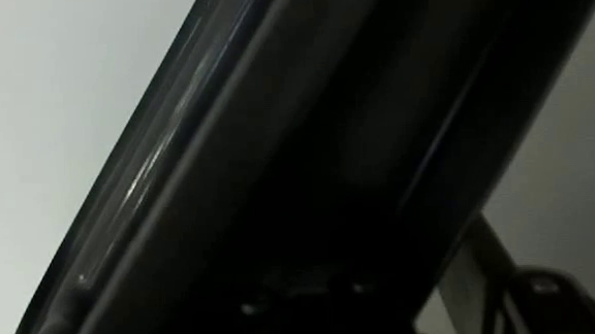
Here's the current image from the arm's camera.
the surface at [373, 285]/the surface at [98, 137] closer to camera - the surface at [373, 285]
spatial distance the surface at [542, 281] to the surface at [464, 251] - 0.9 inches
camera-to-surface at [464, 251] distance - 6.0 inches
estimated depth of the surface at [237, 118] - 4.7 inches
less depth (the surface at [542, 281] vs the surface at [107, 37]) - the surface at [542, 281]
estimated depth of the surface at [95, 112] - 24.0 inches
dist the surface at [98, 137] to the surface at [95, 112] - 0.8 inches
